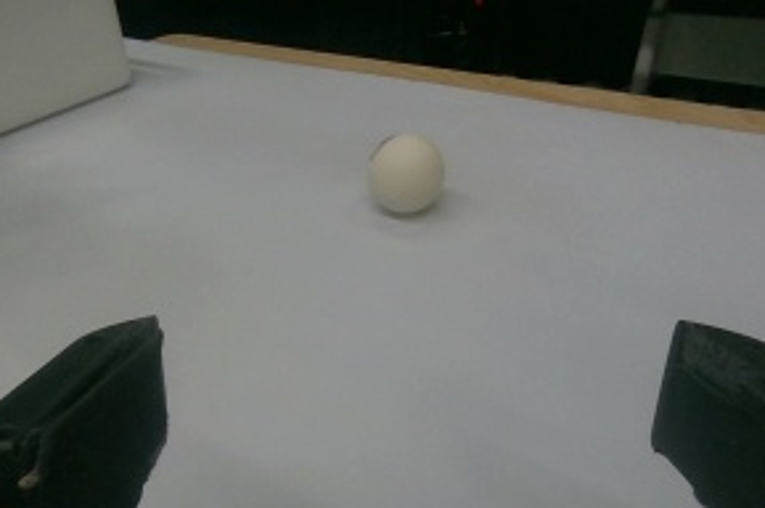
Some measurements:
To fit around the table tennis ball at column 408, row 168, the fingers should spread 3.7 centimetres.
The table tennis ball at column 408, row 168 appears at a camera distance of 28.0 centimetres.
